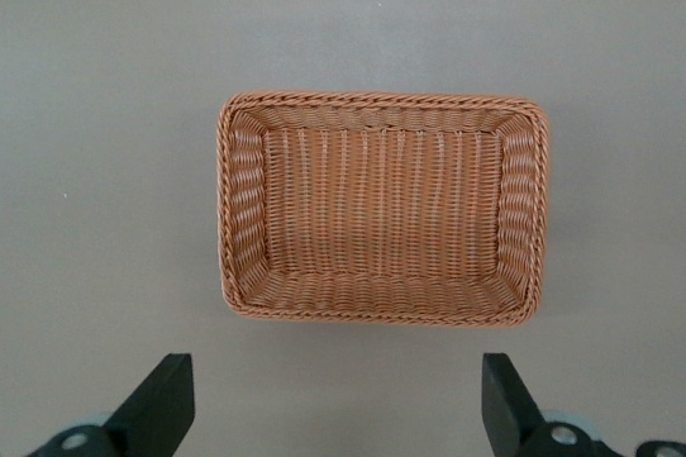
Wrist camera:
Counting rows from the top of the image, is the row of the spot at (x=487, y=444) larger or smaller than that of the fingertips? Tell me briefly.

The row number is larger for the spot at (x=487, y=444).

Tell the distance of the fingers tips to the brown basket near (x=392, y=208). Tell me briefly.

Something like 41.2 cm.

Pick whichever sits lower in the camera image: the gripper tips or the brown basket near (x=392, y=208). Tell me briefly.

In the camera image, the gripper tips appear lower than the brown basket near (x=392, y=208).

